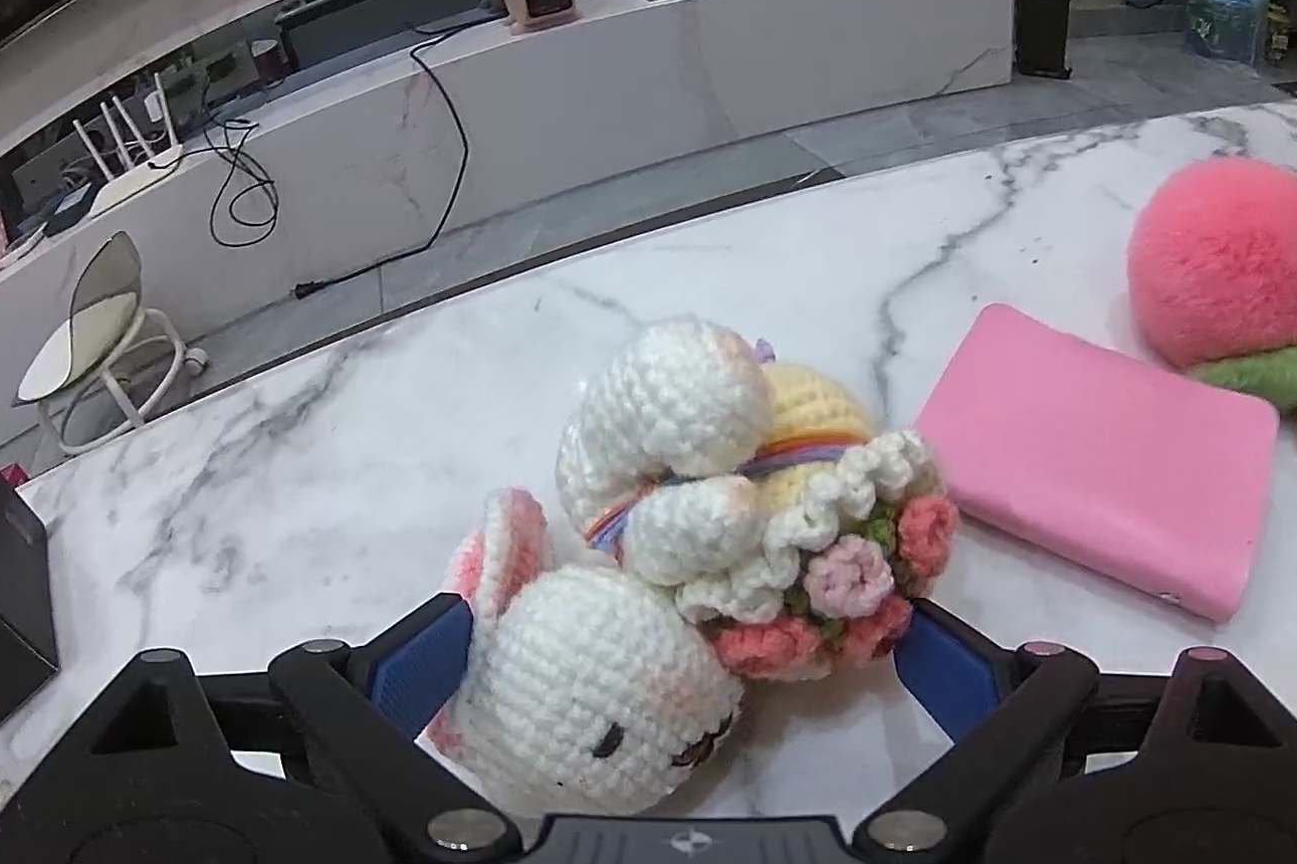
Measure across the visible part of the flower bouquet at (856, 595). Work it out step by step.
True span ≈ 4.8 cm
Opposite edges: (742, 676), (955, 526)
Span in the image = sqrt((955 - 742)^2 + (676 - 526)^2) = 261 px
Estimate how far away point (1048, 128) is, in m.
1.303
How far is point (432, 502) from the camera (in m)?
0.232
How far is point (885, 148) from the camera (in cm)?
128.6
